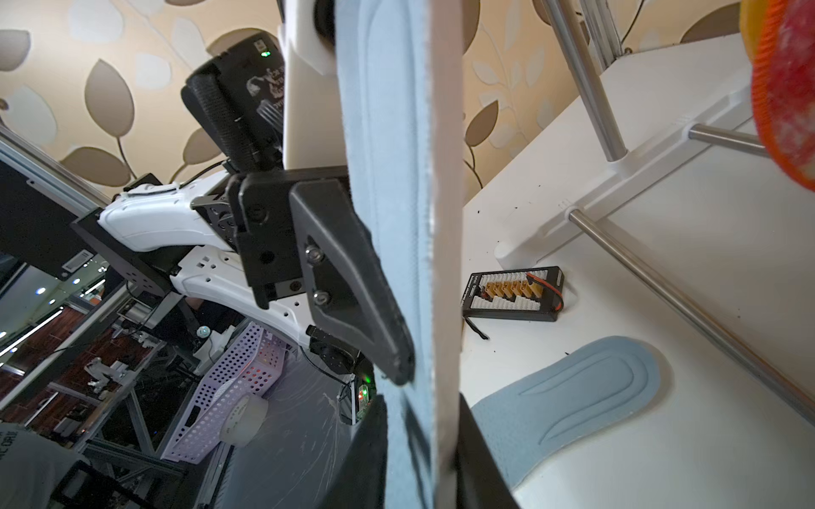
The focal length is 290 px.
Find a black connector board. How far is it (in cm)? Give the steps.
Location: (505, 294)
Opposite edges: (511, 319), (514, 270)
Size in pixels = √((514 − 511)² + (319 − 270)²) = 49 px
Physical size ≈ 6.6 cm
Depth = focal length × physical size / size in pixels = 290 × 6.6 / 49 = 39.1 cm
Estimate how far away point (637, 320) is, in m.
0.284
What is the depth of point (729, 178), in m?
0.309
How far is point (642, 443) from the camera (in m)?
0.228
